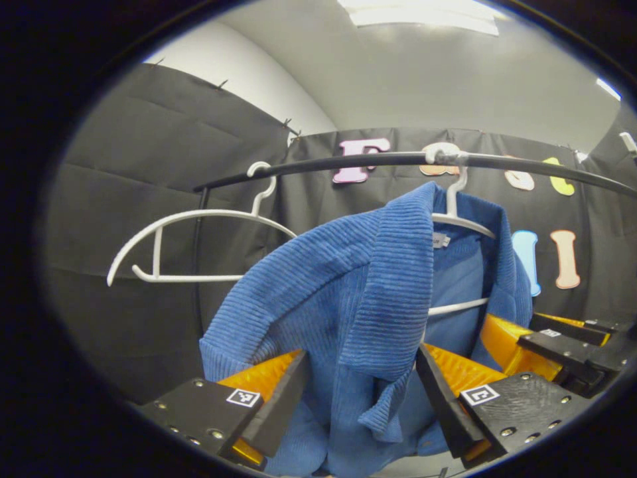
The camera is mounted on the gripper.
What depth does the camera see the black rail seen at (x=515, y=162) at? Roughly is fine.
roughly 15 centimeters
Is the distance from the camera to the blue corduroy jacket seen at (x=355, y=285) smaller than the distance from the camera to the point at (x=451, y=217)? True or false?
true
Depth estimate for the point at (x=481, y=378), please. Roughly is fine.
roughly 6 centimeters
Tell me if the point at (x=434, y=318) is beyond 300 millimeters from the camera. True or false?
false
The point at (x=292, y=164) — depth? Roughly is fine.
roughly 29 centimeters
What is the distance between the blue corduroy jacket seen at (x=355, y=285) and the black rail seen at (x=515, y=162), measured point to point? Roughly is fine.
roughly 24 centimeters
